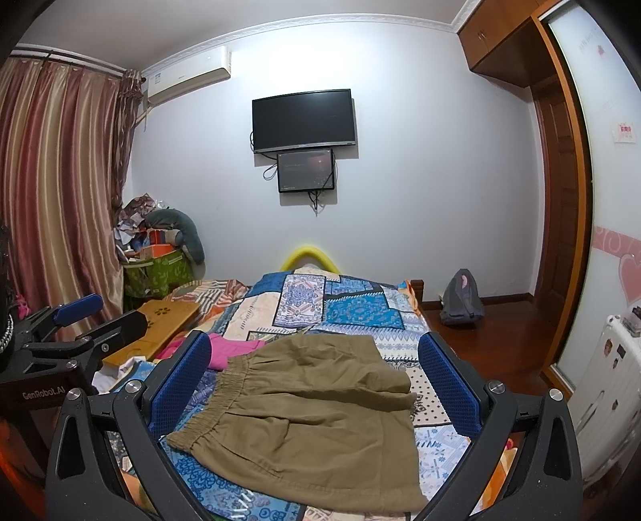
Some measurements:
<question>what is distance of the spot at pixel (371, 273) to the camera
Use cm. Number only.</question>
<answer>184.7</answer>
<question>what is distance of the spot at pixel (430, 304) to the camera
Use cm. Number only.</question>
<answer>184.1</answer>
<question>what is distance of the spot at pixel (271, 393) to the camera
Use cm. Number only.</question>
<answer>40.4</answer>
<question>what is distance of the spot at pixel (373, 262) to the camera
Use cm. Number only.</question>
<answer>181.9</answer>
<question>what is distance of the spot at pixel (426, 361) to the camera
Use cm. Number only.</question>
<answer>10.2</answer>
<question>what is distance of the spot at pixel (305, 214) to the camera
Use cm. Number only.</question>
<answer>177.2</answer>
